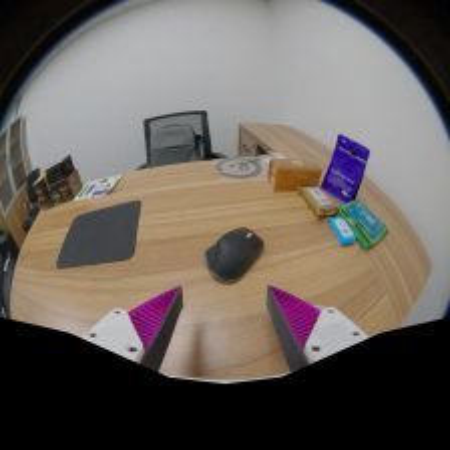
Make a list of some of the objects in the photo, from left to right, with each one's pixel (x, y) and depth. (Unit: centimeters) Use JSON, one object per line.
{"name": "black mouse pad", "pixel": [109, 234], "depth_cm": 35.8}
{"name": "black mesh office chair", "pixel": [175, 137], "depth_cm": 89.7}
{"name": "black computer mouse", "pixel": [236, 252], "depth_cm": 28.4}
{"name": "orange wooden box", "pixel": [284, 173], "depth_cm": 44.9}
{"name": "brown snack package", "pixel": [322, 203], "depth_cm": 39.2}
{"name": "blue small packet", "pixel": [340, 228], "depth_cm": 34.7}
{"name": "purple pouch", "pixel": [342, 179], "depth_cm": 43.7}
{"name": "green packet", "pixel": [368, 228], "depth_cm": 33.3}
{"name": "blue small packet", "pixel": [372, 223], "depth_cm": 33.9}

